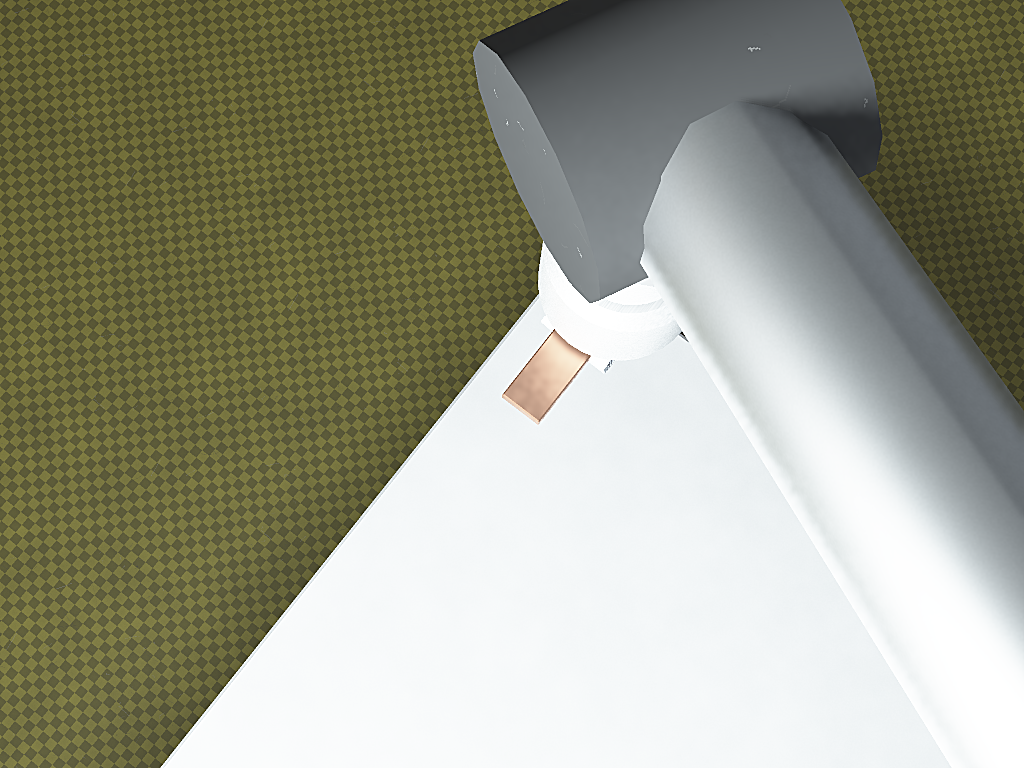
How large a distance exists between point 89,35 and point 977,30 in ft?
3.159

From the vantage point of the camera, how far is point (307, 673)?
1.004 meters

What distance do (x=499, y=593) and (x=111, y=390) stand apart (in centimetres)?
93.2

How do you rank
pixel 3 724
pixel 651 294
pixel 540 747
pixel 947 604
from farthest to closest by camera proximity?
1. pixel 3 724
2. pixel 540 747
3. pixel 651 294
4. pixel 947 604

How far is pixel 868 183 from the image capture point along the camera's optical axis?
1910mm

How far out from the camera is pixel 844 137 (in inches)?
17.07

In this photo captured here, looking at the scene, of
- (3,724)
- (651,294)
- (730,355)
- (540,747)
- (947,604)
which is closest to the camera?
(947,604)

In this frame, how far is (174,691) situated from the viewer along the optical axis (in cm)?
177.9

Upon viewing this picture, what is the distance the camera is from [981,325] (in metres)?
1.877

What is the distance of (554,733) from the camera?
99.8 cm

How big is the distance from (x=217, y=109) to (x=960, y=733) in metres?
1.647

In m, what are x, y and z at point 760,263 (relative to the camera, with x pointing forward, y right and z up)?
(0.403, 0.056, 0.027)

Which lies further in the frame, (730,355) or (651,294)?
(651,294)

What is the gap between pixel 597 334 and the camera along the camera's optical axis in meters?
0.585

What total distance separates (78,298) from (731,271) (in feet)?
5.076

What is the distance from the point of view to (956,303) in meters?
1.882

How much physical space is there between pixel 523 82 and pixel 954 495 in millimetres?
138

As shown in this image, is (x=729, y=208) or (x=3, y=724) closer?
(x=729, y=208)

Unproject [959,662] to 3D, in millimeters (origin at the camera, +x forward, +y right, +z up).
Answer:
(362, 90, -56)

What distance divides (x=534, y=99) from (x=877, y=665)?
2.181 ft

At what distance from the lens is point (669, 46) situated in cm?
42.1

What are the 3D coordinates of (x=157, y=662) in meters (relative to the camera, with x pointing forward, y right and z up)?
(1.786, -0.353, -0.277)

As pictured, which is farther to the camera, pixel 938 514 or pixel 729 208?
pixel 729 208
